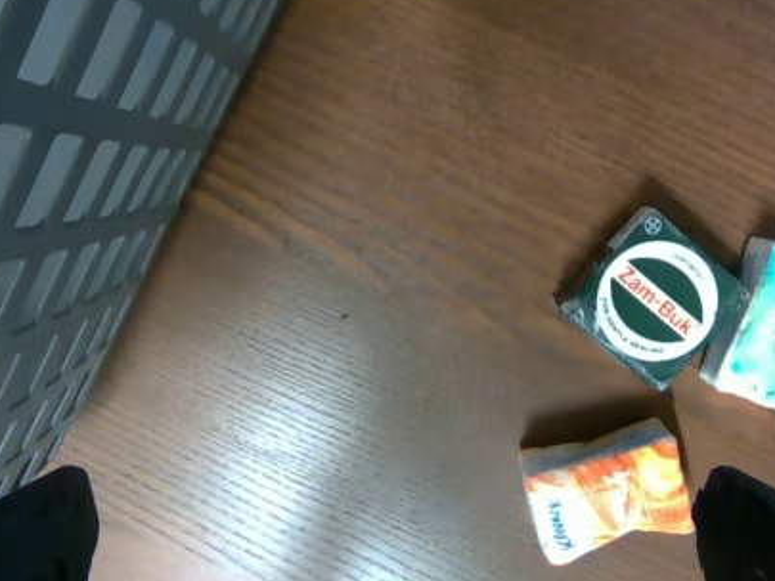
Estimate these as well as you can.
Query: How far is the packet seen at (603, 484) in front of your fingers, counting only the gripper's forward direction, in m? Digits only.
Result: 0.148
Query: Would you say the packet seen at (603, 484) is left or right of the gripper?
Result: right
